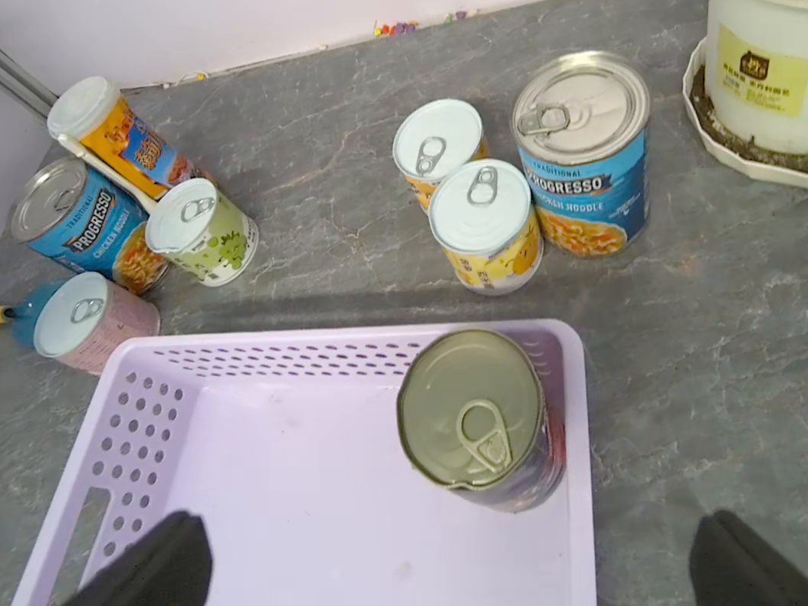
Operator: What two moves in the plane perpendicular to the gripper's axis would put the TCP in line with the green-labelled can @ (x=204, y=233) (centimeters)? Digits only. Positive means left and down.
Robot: 21, 10
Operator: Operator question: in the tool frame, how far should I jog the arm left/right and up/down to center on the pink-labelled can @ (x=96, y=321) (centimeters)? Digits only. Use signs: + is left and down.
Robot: 29, 15
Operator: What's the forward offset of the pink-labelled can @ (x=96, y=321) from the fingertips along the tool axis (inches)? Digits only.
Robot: 12
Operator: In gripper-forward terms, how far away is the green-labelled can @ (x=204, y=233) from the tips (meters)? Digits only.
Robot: 0.34
